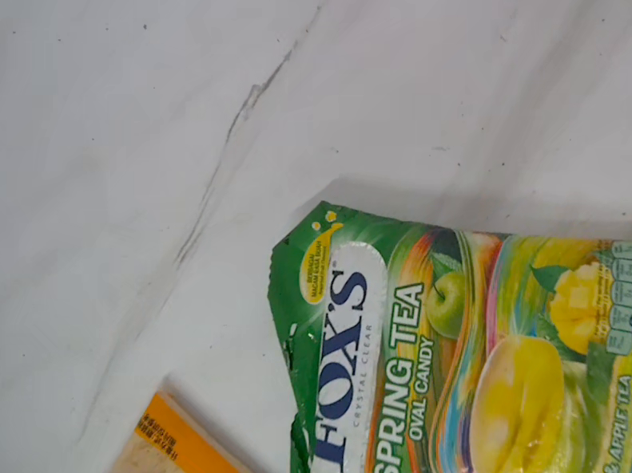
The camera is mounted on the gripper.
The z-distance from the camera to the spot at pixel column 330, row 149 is 0.266 m.
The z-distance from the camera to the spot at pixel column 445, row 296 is 0.203 m.
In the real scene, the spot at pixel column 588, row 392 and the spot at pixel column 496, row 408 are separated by 0.034 m, point to point.
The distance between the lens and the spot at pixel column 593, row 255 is 0.187 m.
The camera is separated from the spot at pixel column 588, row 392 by 0.178 m.
